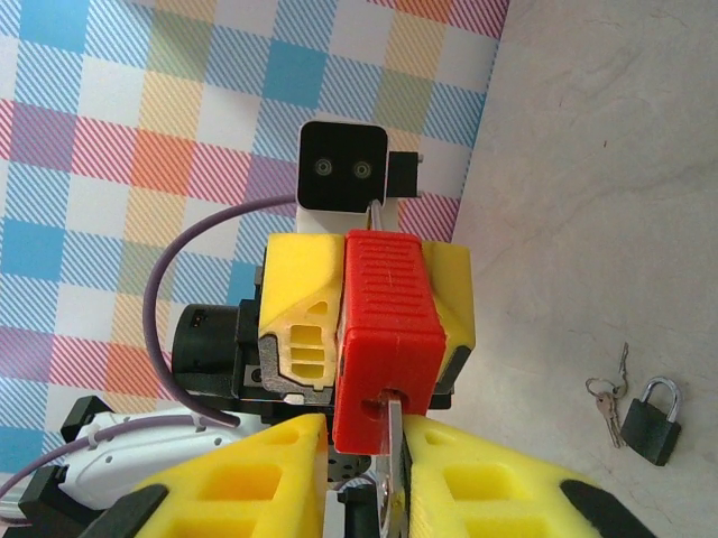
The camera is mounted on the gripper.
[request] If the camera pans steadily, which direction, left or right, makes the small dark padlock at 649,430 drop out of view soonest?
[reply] left
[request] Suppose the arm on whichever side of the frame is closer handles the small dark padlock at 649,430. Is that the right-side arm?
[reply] yes
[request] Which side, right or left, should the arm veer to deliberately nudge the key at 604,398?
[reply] right
